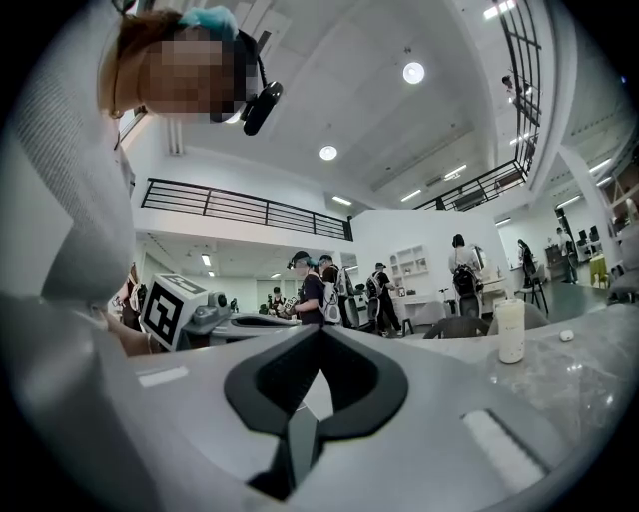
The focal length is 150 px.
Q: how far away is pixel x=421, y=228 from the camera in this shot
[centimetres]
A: 331.4 centimetres
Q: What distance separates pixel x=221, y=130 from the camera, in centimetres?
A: 337.9 centimetres
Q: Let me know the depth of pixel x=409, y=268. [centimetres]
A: 343.2 centimetres
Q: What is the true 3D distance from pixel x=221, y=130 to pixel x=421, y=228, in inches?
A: 253.6 inches
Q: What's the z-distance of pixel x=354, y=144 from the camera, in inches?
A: 184.6 inches
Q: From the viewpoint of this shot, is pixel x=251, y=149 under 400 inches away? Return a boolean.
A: true
